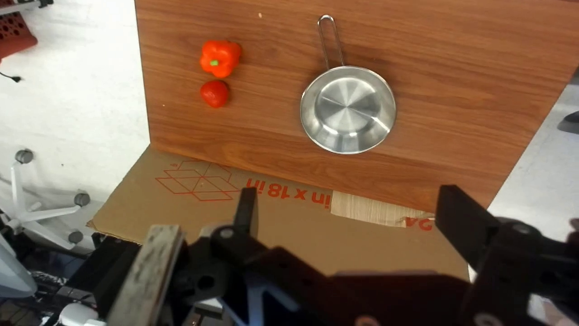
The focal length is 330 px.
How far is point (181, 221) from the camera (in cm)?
53.8
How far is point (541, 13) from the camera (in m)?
0.389
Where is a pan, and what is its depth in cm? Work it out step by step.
Pixel: (347, 108)
Endpoints: (301, 120), (364, 68)
Size in the image = √((364 - 301)² + (120 - 68)²) = 82 px
Physical size ≈ 11.7 cm
Depth = focal length · physical size / size in the image = 330 · 11.7 / 82 = 47.1 cm
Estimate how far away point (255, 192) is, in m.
0.147
